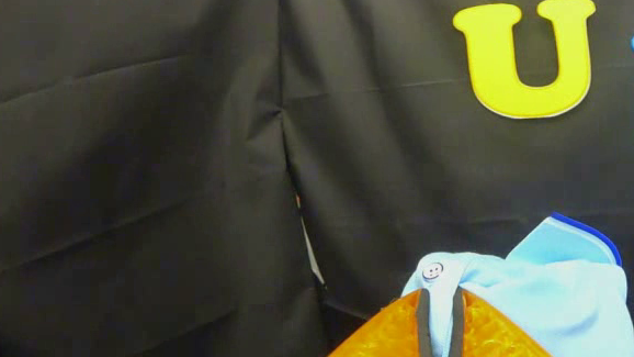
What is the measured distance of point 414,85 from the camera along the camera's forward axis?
800 mm

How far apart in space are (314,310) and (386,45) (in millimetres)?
837

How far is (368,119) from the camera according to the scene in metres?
0.87

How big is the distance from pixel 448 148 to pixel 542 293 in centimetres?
72.9

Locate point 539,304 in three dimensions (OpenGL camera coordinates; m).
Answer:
(0.083, -0.061, -0.116)

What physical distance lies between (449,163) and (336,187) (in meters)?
0.30

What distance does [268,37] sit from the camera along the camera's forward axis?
2.979 ft

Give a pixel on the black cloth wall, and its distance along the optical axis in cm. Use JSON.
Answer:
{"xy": [178, 126], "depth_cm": 79.1}

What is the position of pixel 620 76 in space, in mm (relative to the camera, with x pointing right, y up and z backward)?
(611, 246, -519)

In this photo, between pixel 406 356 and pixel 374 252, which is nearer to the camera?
pixel 406 356

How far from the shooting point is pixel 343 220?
0.95m

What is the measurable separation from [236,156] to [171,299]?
435 millimetres

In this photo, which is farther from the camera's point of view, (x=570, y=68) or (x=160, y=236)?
(x=160, y=236)

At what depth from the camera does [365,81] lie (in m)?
0.85

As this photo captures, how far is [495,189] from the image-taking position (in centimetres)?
76.5

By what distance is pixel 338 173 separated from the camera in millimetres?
929

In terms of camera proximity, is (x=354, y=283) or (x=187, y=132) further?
(x=354, y=283)

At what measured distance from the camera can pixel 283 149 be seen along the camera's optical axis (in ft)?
3.15
